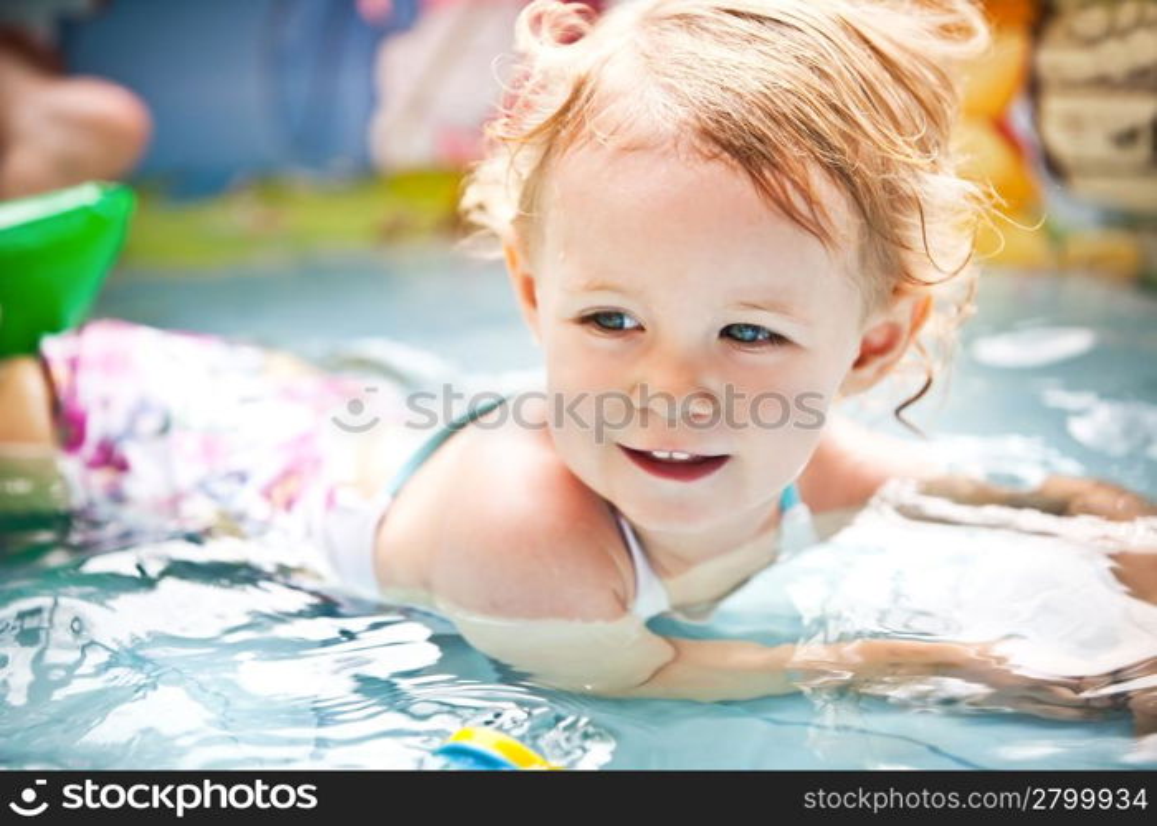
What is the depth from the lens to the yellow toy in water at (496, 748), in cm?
86.4
